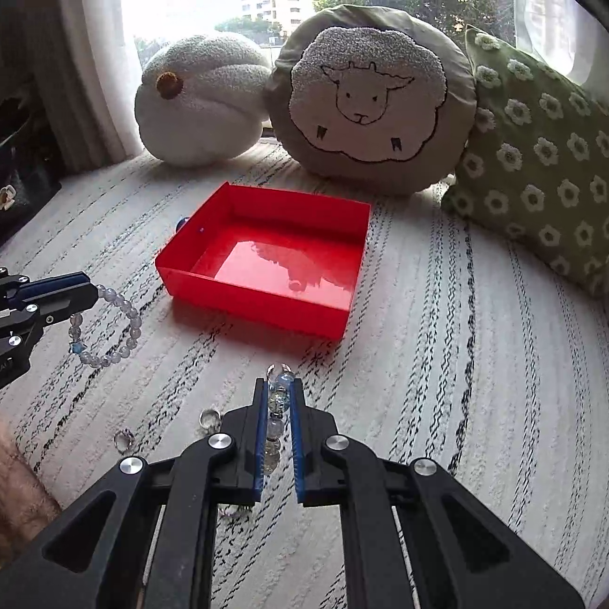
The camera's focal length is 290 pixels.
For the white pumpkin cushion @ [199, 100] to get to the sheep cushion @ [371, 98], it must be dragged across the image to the right.
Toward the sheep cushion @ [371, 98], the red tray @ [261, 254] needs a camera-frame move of 15.5cm right, 23.6cm up and 4.0cm back.
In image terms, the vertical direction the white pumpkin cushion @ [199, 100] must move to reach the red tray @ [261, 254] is down.
